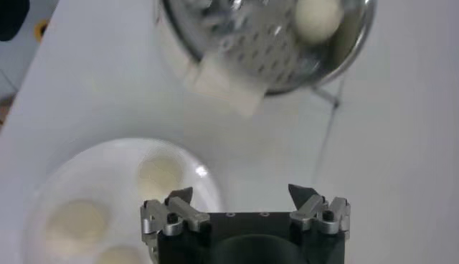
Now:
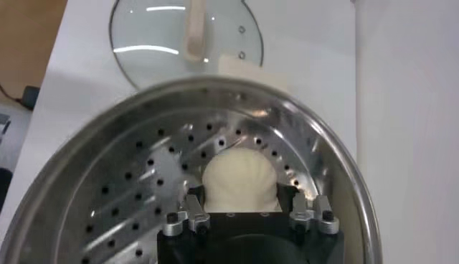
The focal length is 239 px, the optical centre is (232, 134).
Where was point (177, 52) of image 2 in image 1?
out of view
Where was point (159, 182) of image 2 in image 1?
out of view
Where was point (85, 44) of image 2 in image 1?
out of view
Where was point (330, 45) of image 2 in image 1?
out of view
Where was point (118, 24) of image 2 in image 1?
out of view
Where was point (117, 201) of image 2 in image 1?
out of view
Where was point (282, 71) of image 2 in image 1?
out of view
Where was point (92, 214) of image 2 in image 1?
out of view
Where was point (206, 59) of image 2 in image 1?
out of view
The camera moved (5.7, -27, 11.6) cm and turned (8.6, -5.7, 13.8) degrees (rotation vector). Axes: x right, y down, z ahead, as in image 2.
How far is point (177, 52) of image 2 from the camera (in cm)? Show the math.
Match in image 1: out of view, so can't triangulate
Depth ≈ 43.3 cm
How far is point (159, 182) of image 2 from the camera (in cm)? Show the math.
Match in image 1: out of view, so can't triangulate
Depth ≈ 24.8 cm
